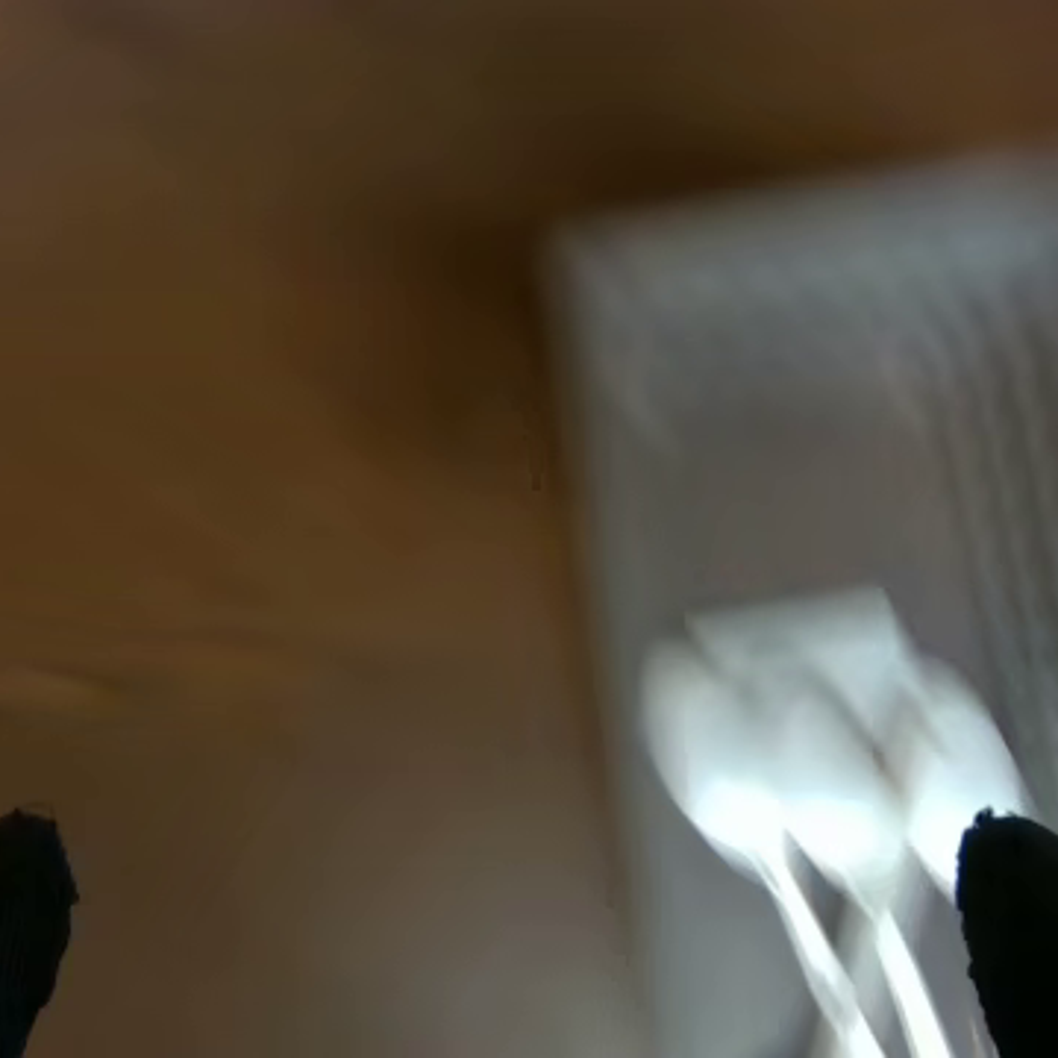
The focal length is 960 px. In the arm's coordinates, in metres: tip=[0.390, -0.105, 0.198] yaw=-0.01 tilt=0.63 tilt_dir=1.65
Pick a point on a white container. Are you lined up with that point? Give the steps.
White container: at (871, 398)
Going straight down, the gripper lands at: (545, 751)
Gap right in the picture ≈ 0.103 m
Gap up in the picture ≈ 0.110 m
Picture right, in the arm's axes = (cos(yaw), sin(yaw)) = (cos(-0.01), sin(-0.01)) = (1.000, -0.010)
Picture up, in the arm's axes = (-sin(yaw), cos(yaw)) = (0.010, 1.000)
Move = gap right × picture right + gap up × picture up = 0.103 × (1.000, -0.010) + 0.110 × (0.010, 1.000) = (0.104, 0.109) m
Target = tip + move = (0.390, -0.105) + (0.104, 0.109) = (0.494, 0.004) m
Length of the move = √(0.104² + 0.109²) = 0.151 m
Lined up (within 0.02 m)? 0.151 ≥ 0.02, so no
